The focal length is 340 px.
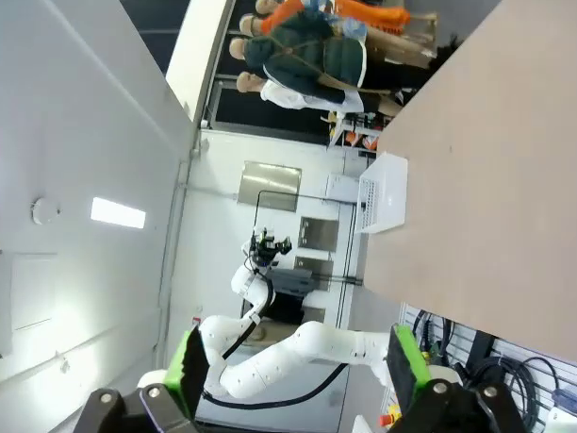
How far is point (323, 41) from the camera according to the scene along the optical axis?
2033 millimetres

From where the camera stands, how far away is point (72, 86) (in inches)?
65.90

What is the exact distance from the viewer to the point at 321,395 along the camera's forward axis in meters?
3.63

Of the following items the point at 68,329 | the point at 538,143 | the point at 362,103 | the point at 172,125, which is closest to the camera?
the point at 538,143

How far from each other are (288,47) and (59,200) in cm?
171.1

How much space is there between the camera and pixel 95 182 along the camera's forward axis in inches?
85.16

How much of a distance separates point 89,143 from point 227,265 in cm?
241.9

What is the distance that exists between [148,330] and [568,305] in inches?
148.08

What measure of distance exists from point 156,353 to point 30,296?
239.5cm

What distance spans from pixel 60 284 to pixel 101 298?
587 mm

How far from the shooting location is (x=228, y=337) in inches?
44.24

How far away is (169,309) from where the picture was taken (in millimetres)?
3939

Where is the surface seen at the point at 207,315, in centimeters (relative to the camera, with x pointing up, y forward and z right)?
(-119.9, 397.0, -98.4)

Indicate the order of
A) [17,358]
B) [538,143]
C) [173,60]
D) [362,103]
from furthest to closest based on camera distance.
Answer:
1. [173,60]
2. [362,103]
3. [17,358]
4. [538,143]

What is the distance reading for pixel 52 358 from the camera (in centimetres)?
166.7

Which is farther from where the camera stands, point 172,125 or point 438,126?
point 172,125

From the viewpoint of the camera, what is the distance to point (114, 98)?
2.22m

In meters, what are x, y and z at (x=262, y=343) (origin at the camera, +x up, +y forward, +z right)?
(-1.504, 3.855, -0.309)

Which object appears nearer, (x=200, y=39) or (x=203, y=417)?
(x=203, y=417)

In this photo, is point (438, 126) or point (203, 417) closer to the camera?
point (438, 126)

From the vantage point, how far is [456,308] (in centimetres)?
57.3

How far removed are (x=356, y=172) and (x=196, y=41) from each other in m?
2.83

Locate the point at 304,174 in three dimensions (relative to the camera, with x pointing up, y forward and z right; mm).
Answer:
(524, 4297, 196)
